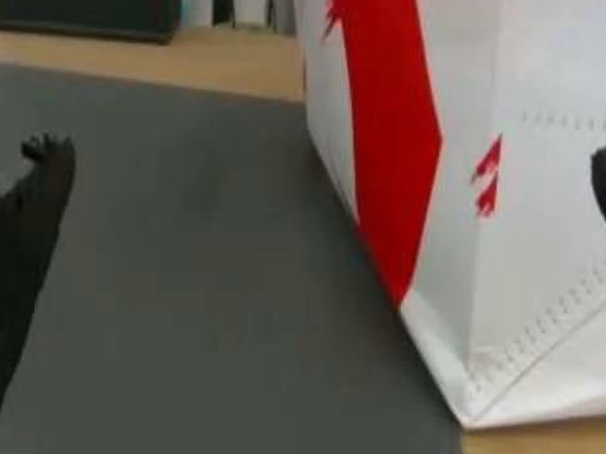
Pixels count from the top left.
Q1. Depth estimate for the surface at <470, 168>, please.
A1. Close to 0.232 m.

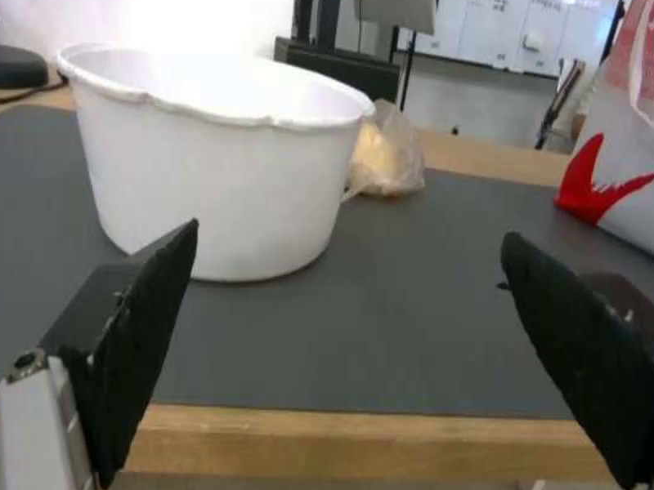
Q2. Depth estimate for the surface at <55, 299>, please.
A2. Close to 0.230 m.

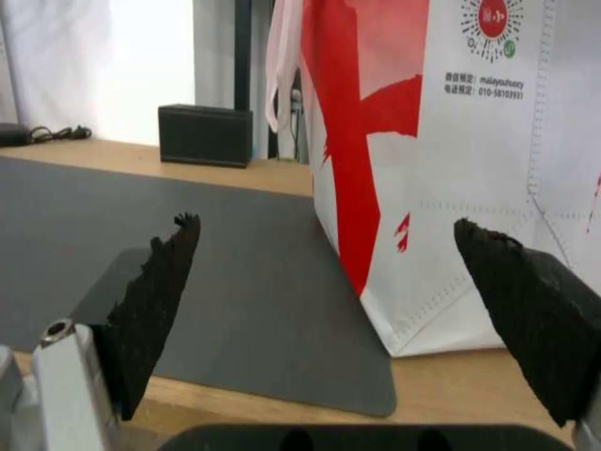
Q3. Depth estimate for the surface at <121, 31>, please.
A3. Close to 0.807 m.

